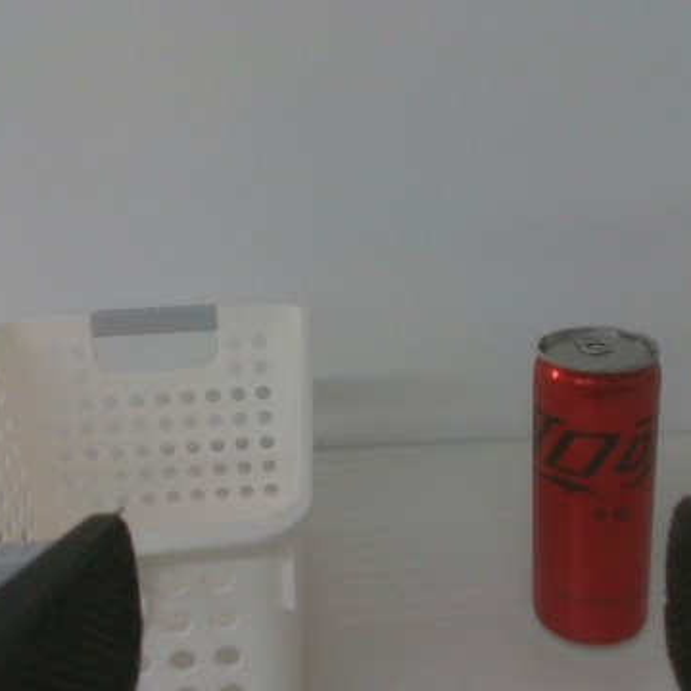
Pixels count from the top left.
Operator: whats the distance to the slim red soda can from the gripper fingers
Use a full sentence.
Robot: The distance from the fingertips to the slim red soda can is 29.5 centimetres.
